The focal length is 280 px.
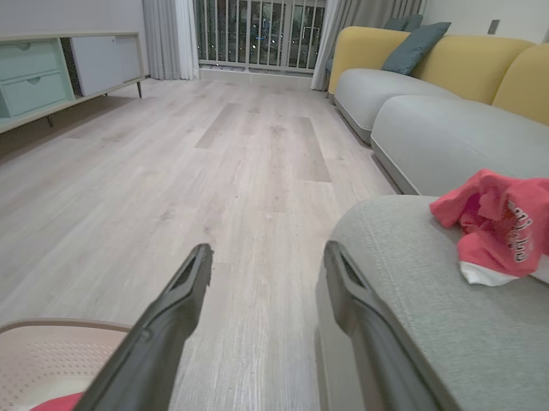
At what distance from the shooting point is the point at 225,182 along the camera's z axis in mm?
1285

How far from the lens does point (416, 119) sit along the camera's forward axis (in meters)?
1.210

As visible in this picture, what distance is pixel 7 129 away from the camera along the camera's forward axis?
3.943 feet

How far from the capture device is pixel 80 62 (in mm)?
1656

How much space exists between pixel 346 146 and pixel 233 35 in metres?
2.967

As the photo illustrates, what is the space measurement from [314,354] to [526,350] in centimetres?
44.8

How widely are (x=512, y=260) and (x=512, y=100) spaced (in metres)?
1.670

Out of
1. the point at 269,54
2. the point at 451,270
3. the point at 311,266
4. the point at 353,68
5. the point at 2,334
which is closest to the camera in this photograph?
the point at 451,270

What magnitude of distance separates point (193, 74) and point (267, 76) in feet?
3.220

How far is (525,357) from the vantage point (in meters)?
0.236

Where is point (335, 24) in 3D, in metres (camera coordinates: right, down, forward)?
(0.753, -2.237, 3.530)

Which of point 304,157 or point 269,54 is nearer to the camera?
point 304,157

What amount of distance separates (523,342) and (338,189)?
43.01 inches

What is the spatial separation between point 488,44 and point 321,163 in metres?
1.262

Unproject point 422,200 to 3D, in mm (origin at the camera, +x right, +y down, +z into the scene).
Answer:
(245, -8, 480)

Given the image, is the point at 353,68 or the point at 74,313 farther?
the point at 353,68

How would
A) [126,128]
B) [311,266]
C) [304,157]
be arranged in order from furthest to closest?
1. [126,128]
2. [304,157]
3. [311,266]

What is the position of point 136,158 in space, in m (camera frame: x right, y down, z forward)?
(-0.704, -0.236, 1.435)

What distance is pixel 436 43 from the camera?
7.442 ft

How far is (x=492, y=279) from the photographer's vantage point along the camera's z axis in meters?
0.302

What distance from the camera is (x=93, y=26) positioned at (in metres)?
2.272

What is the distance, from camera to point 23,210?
98.2cm

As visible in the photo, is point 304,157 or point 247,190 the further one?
point 304,157
